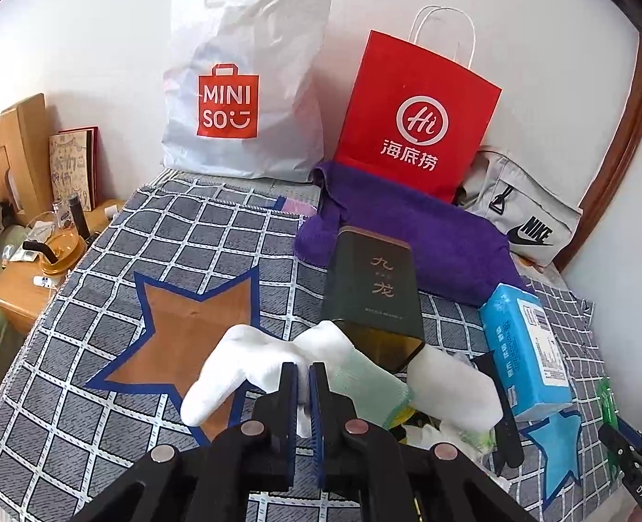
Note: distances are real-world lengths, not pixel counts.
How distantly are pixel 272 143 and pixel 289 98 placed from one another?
0.236 feet

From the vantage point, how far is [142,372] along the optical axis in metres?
0.181

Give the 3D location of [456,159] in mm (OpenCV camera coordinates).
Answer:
(230, -178, 431)

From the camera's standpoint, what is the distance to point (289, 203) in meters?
0.400

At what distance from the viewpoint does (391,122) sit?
1.327 feet

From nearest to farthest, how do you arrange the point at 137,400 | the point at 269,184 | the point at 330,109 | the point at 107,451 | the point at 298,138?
1. the point at 107,451
2. the point at 137,400
3. the point at 298,138
4. the point at 269,184
5. the point at 330,109

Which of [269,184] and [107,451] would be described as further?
[269,184]

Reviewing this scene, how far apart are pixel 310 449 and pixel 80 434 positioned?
0.177 m

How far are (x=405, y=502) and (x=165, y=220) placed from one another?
0.350 meters

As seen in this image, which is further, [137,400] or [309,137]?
[309,137]

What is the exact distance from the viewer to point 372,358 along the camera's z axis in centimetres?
22.7

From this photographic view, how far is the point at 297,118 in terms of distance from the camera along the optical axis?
0.346 m

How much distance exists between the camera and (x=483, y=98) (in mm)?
353

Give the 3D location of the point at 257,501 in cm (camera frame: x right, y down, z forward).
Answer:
(-4.0, 15.8, 13.9)

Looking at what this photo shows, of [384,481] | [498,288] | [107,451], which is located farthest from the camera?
[498,288]

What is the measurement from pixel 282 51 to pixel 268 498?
432 millimetres

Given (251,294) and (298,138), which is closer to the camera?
(251,294)

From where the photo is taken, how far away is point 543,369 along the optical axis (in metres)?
0.219

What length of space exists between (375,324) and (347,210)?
0.244 m

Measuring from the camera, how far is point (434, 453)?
0.060 m

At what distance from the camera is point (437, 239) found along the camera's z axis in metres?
0.431

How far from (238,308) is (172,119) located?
302 millimetres

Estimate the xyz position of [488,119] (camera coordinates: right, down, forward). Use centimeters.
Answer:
(27.6, -24.1, 37.5)
